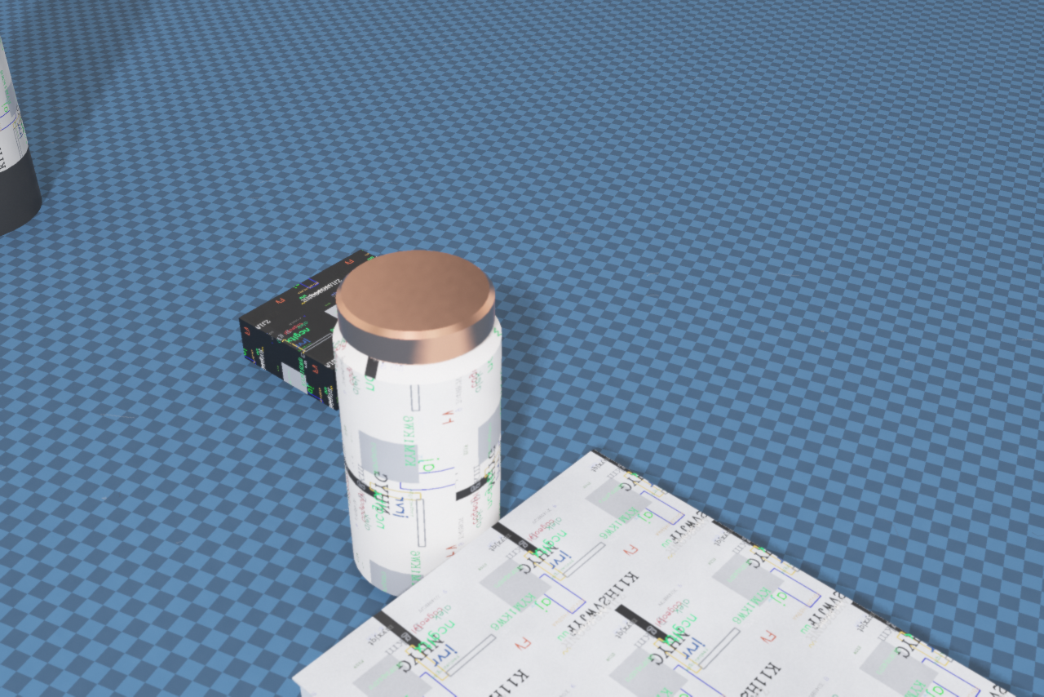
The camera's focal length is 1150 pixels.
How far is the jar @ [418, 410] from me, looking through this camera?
approx. 418 mm
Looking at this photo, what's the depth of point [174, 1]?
approx. 1059 mm
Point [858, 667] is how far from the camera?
approx. 418 mm
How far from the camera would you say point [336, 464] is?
approx. 552 mm
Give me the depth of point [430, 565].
approx. 465 mm
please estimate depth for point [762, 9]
approx. 1071 mm
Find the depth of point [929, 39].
approx. 1017 mm
